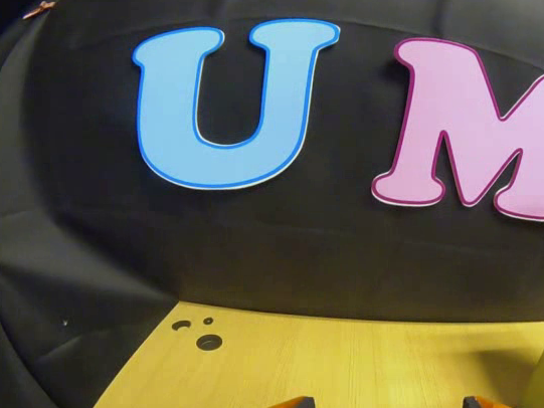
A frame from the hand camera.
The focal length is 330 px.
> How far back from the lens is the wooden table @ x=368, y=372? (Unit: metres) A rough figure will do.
0.46m from the camera.
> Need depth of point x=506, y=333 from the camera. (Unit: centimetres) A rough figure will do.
Estimated at 49cm.
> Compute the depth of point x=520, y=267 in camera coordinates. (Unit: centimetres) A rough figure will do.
Around 45cm.
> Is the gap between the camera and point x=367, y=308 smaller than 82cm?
yep
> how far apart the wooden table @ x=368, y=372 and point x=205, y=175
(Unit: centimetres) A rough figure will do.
It's about 46cm.
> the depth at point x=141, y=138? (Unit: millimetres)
509mm from the camera.
